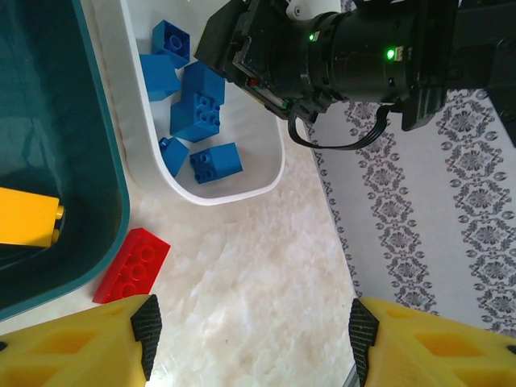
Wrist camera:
Measured from the white bowl @ (242, 189), is the red brick @ (133, 264) up or down in the camera frame?
A) down
B) up
A)
Should the gripper move right or left so that it ends up farther from the red brick @ (133, 264)?
A) right
B) left
A)
Picture the camera frozen in place: which way must the teal bowl @ (105, 185) move to reach the horizontal centre of the image?
A) right
B) left
A)
The yellow brick @ (29, 216) stays put while the white bowl @ (242, 189) is moved to it. Is that move closer to the camera or farther from the camera?
A) closer
B) farther
A)
in the photo, does the red brick @ (133, 264) have to go down or up to get to the teal bowl @ (105, 185)?
A) down
B) up
B)
Give the horizontal direction the yellow brick @ (29, 216) has to move in to be centred in the image.
A) right
B) left
A)
Going sideways, which direction moves the gripper away from the white bowl @ (242, 189): right or left?
A) left
B) right
B)
